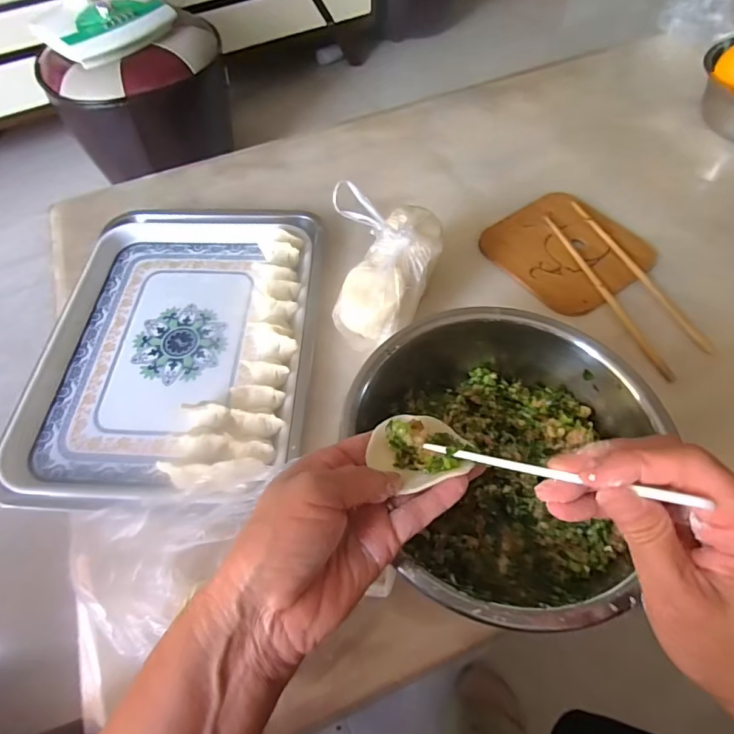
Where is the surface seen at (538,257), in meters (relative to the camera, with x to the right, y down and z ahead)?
(0.202, -0.130, 0.554)

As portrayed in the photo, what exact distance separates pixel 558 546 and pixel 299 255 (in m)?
0.393

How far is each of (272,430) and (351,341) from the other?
5.12 inches

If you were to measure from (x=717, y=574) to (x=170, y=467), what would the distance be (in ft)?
1.214

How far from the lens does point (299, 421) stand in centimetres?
43.3

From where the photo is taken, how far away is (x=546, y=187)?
0.635 m

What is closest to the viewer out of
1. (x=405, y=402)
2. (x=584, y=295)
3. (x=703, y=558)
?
(x=703, y=558)

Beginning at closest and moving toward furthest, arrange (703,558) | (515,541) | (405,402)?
(703,558) < (515,541) < (405,402)

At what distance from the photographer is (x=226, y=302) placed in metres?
0.520

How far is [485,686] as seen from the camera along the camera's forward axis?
0.638 metres

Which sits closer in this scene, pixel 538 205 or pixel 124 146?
pixel 538 205

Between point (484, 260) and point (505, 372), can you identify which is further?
point (484, 260)

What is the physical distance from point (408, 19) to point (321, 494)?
76.97 inches

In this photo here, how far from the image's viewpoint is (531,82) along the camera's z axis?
0.803 meters

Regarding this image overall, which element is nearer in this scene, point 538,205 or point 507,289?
point 507,289

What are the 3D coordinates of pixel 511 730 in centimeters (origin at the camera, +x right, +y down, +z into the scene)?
(17.9, 45.5, 59.3)

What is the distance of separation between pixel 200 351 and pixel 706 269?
58.8 cm

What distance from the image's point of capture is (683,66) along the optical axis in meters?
0.779

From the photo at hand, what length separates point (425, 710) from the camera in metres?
0.666

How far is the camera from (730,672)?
191 mm

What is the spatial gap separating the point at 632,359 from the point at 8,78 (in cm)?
169.5

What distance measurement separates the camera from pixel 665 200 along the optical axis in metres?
0.620

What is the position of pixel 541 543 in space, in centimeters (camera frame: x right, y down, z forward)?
(12.6, 12.9, 34.4)
